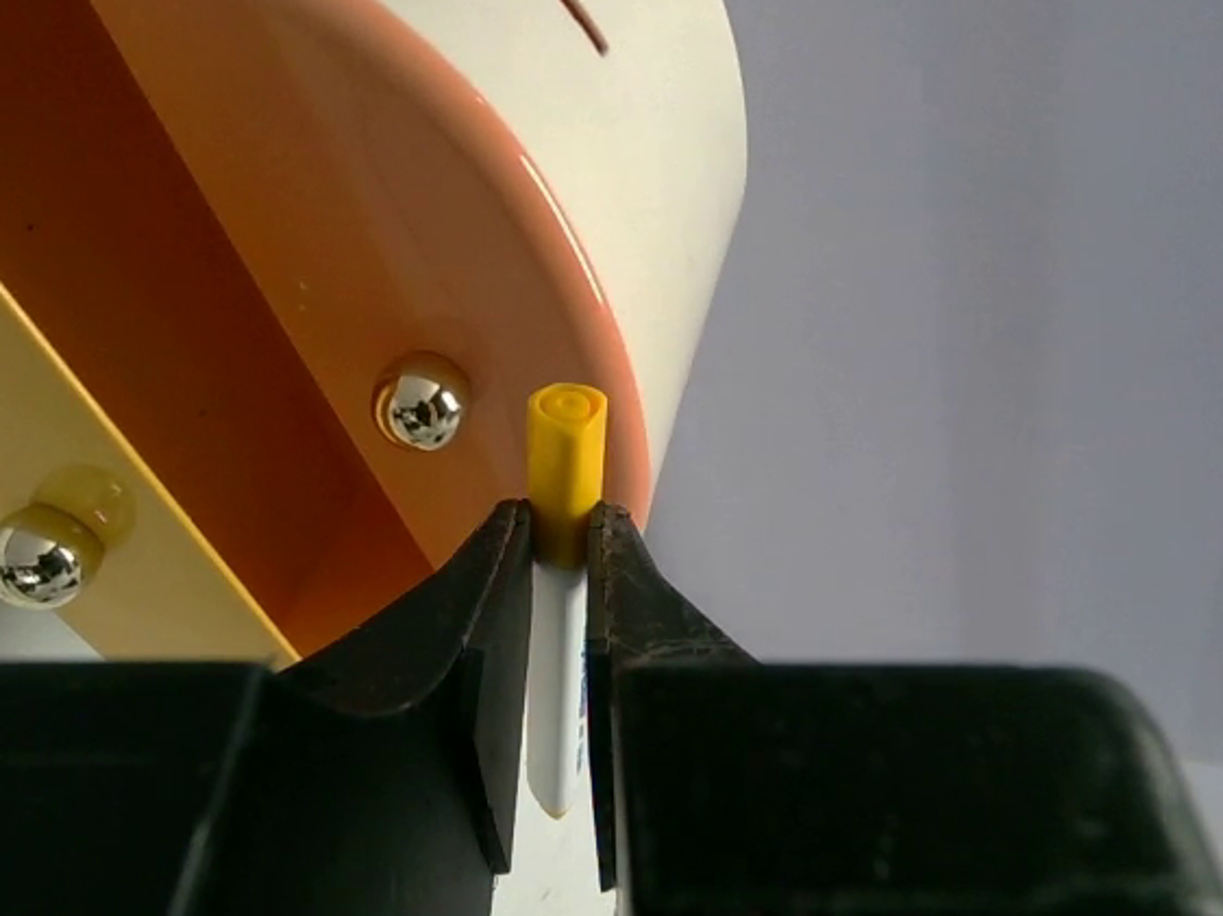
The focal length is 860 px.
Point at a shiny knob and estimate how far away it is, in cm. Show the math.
Position in the image: (40, 558)
Edges: (2, 522), (76, 596)
Size in pixels = sqrt((76 - 2)^2 + (596 - 522)^2) = 105 px
True size ≈ 2.2 cm
Distance = focal length * true size / size in pixels = 860 * 2.2 / 105 = 18.0 cm
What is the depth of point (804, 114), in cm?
54.3
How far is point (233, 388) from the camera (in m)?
0.287
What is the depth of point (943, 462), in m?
0.697
